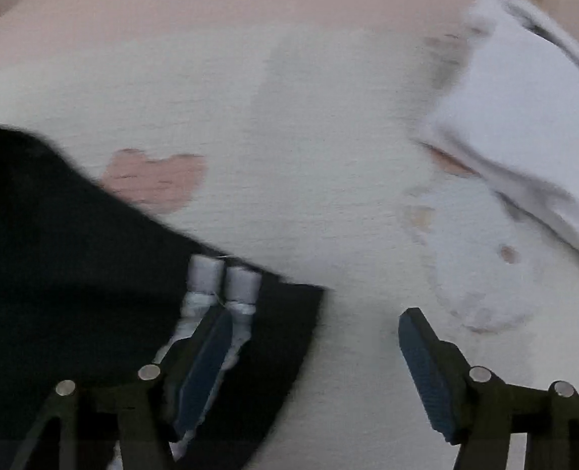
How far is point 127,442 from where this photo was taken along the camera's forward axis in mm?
50

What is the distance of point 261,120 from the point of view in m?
0.16

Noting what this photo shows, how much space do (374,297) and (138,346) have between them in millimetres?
102

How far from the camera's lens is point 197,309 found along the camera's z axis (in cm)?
11.8

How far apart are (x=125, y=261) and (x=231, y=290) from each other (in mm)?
49

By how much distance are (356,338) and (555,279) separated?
0.14m

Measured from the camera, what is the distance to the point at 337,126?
0.16 metres

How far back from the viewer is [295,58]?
18.3 cm

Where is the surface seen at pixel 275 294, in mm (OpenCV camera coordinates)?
(-6, 24, 124)

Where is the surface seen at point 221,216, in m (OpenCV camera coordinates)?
(-0.030, -0.008, 0.135)

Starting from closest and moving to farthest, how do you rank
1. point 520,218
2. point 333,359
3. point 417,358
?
1. point 417,358
2. point 333,359
3. point 520,218

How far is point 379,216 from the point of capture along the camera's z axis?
0.469ft

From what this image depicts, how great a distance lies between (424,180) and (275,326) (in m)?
0.11

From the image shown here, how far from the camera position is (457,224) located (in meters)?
0.15

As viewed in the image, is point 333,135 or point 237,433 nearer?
point 237,433

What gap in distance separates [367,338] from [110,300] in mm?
110

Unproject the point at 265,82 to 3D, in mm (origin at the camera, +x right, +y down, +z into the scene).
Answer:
(-16, -92, 171)

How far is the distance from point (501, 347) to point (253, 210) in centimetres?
13.9

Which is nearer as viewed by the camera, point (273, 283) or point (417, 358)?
point (417, 358)

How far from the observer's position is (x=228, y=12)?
20.3 cm

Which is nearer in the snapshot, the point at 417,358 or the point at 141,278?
the point at 417,358

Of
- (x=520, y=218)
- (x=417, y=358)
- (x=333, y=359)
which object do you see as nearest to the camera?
(x=417, y=358)

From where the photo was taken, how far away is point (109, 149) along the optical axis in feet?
0.47
